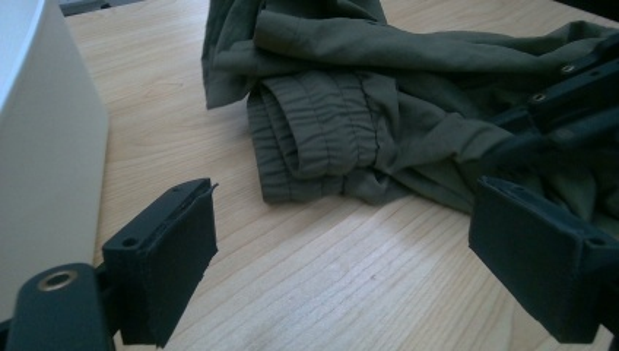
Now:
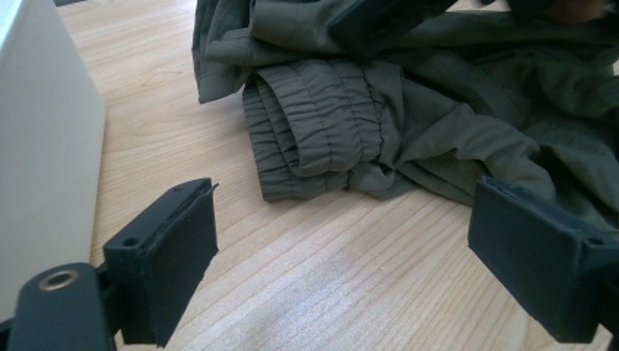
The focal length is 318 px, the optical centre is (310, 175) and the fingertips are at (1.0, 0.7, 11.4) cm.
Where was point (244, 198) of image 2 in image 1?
[243, 208]
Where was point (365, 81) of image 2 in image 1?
[363, 91]
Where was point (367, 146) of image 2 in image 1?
[363, 152]
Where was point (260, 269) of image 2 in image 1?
[258, 277]
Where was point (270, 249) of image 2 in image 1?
[268, 258]
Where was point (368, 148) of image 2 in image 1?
[364, 153]
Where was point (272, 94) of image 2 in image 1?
[275, 102]
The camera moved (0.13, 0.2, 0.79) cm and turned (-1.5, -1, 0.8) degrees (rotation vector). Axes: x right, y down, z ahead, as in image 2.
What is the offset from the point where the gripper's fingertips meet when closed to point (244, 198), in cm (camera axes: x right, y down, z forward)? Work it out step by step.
In image 1: (243, 208)
Lens distortion: small
Without the rotation = (243, 208) rotated by (1.5, 1, -0.8) degrees = (249, 200)
Disparity in x = 249 - 244 = 5 px, too small to triangulate
Depth by eye ≈ 18.3 cm
Right of the camera = (x - centre x) × depth / focal length = (244 - 310) × 18.3 / 318 = -3.8 cm
Down from the camera = (y - centre y) × depth / focal length = (198 - 175) × 18.3 / 318 = 1.3 cm
Offset = (right, down, depth) - fingertips = (-3.8, 1.3, 18.3) - (1.0, 0.7, 11.4) = (-4.8, 0.6, 6.9) cm
Between the fingers? no
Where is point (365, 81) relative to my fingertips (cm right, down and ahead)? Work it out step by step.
In image 1: (363, 91)
Lens distortion: small
Without the rotation = (363, 91) rotated by (1.5, 1, -0.8) degrees = (368, 81)
Disparity in x = 368 - 365 = 3 px, too small to triangulate
Depth by eye ≈ 16.8 cm
Right of the camera = (x - centre x) × depth / focal length = (365 - 310) × 16.8 / 318 = 2.9 cm
Down from the camera = (y - centre y) × depth / focal length = (81 - 175) × 16.8 / 318 = -5.0 cm
Offset = (right, down, depth) - fingertips = (2.9, -5.0, 16.8) - (1.0, 0.7, 11.4) = (1.9, -5.7, 5.4) cm
Between the fingers? no
